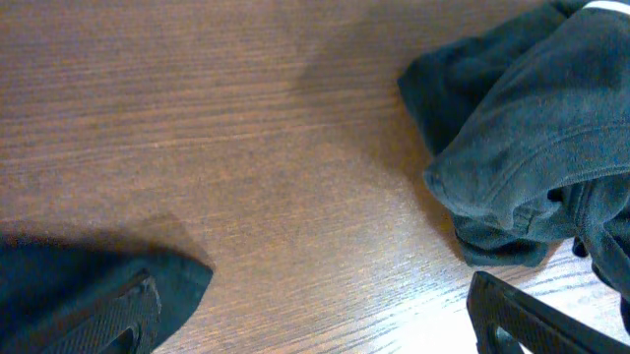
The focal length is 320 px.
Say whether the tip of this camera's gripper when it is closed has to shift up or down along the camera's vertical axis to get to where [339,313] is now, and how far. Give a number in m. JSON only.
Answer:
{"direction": "down", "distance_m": 0.060}

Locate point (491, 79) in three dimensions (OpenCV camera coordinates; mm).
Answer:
(113, -63, 204)

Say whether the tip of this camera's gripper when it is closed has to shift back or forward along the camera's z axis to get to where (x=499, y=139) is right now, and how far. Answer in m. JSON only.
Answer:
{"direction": "forward", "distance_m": 0.058}

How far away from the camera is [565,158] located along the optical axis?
0.501 feet

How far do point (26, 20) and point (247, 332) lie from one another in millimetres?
229

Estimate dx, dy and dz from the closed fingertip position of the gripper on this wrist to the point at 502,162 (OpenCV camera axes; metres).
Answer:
(0.091, -0.041, 0.057)

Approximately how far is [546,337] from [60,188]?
0.232 metres

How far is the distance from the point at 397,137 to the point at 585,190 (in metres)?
0.112

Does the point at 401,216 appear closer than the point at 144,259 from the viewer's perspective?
No

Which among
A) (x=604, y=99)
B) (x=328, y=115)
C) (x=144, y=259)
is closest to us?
(x=604, y=99)

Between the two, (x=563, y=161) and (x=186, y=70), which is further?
(x=186, y=70)

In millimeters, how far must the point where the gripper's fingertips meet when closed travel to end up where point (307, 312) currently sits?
132

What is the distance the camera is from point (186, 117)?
201 mm

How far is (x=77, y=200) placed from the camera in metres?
0.187

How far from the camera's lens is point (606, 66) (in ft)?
0.502

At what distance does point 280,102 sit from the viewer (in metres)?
0.214

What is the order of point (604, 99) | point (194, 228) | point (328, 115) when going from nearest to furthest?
1. point (604, 99)
2. point (194, 228)
3. point (328, 115)

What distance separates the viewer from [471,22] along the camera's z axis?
24.7 cm

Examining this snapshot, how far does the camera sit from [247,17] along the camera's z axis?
21.0cm

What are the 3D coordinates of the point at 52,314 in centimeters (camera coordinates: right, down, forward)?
(-13.4, 6.9, 16.1)

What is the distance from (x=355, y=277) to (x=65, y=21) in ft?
0.795

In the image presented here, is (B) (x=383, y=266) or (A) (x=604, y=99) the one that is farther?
(B) (x=383, y=266)

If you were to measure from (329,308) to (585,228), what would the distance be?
0.159 meters

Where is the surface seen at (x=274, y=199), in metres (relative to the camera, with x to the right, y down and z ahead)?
(-0.028, 0.014, 0.212)

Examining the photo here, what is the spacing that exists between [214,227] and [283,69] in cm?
11.4

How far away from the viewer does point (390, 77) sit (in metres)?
0.231

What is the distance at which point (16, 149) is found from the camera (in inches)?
7.12
